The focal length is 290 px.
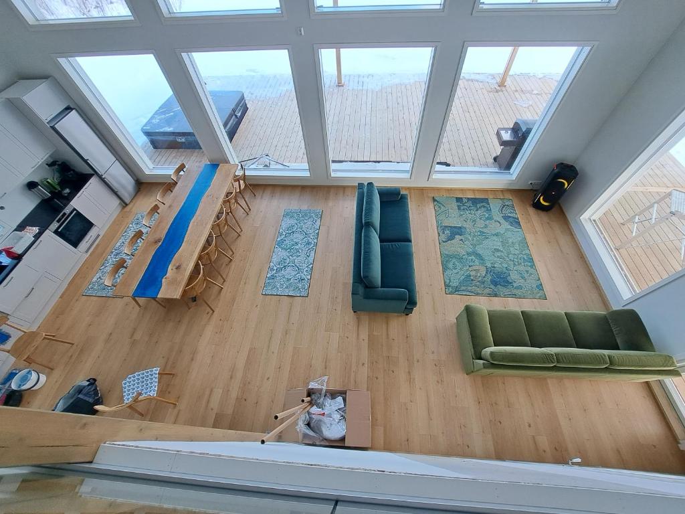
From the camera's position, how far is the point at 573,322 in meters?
3.20

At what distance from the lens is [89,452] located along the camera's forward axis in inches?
36.5

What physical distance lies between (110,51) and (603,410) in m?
6.86

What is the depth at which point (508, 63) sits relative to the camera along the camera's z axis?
3809 millimetres

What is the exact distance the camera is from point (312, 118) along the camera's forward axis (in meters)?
4.07

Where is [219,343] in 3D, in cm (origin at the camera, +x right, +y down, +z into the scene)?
(-148, 104, 352)

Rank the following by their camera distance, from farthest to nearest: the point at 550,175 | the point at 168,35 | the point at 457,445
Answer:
the point at 550,175 → the point at 168,35 → the point at 457,445

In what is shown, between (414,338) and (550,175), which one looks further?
(550,175)

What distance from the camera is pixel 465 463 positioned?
6.24ft

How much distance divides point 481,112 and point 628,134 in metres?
1.93

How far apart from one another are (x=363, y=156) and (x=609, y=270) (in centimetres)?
375

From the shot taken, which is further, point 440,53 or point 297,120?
point 297,120

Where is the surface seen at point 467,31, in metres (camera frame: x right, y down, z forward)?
(1.34, -2.41, 3.13)

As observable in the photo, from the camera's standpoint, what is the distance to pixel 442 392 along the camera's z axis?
3.13 metres

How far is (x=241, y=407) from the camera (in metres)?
3.10

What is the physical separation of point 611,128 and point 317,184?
4.11m

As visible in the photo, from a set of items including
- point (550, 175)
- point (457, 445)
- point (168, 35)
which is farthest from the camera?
point (550, 175)

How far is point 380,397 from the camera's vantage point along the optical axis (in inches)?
123

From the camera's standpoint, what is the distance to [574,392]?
312cm

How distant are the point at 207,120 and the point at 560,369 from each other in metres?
5.20

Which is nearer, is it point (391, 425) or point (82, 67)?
point (391, 425)

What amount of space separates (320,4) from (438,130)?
2051 millimetres

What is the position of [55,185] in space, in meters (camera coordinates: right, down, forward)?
(-3.92, -0.97, 4.00)
